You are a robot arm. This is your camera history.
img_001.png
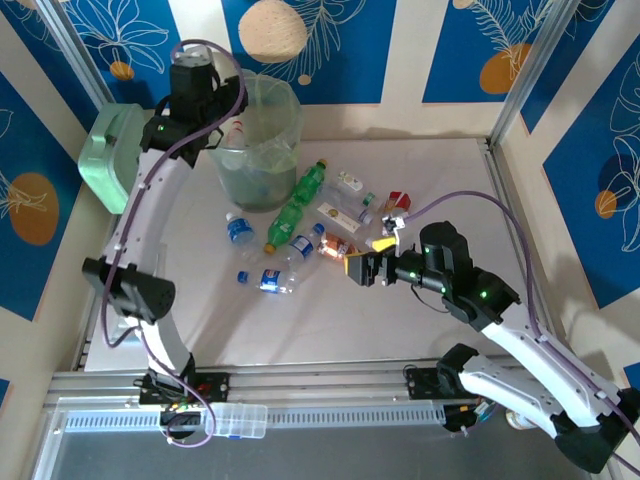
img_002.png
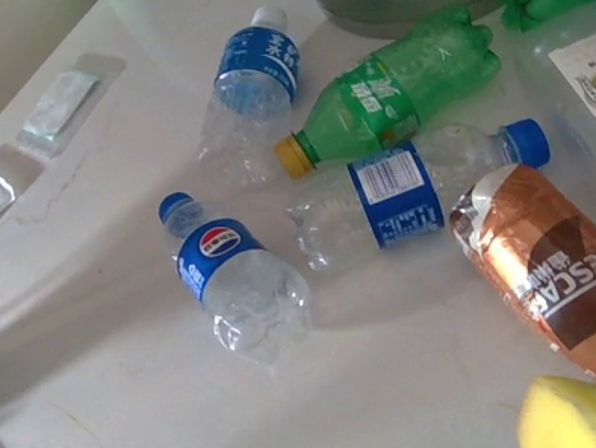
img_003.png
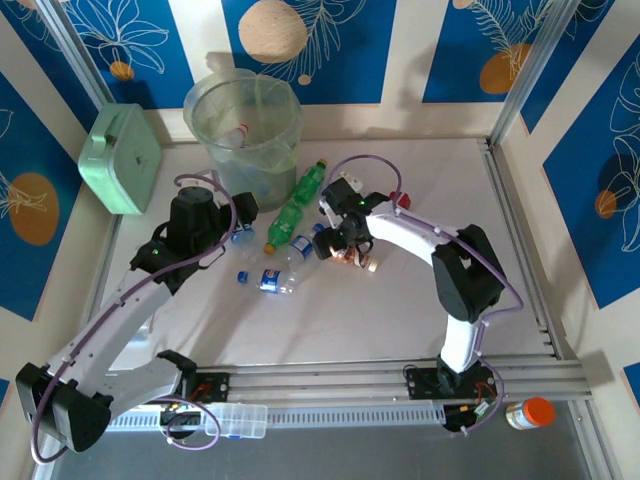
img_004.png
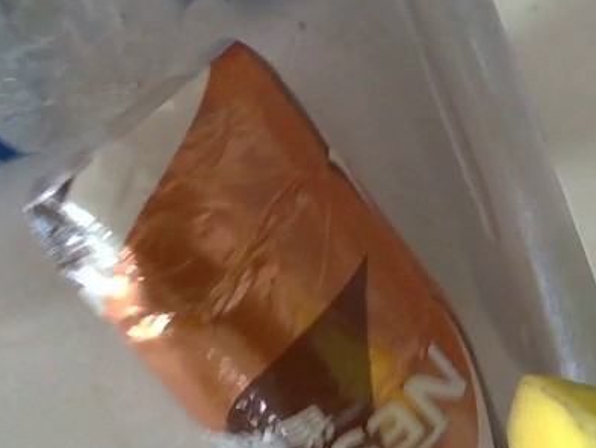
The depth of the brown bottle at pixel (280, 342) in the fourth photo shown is 9.6 centimetres.
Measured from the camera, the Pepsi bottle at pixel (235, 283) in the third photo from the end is 35.3 centimetres away.
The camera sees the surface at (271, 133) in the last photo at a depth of 9.6 centimetres.
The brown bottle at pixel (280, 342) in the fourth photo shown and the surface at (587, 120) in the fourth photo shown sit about 5.8 centimetres from each other.
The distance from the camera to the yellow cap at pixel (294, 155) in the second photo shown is 41.3 centimetres.
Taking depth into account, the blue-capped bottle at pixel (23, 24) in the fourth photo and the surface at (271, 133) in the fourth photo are 5.0 centimetres apart.
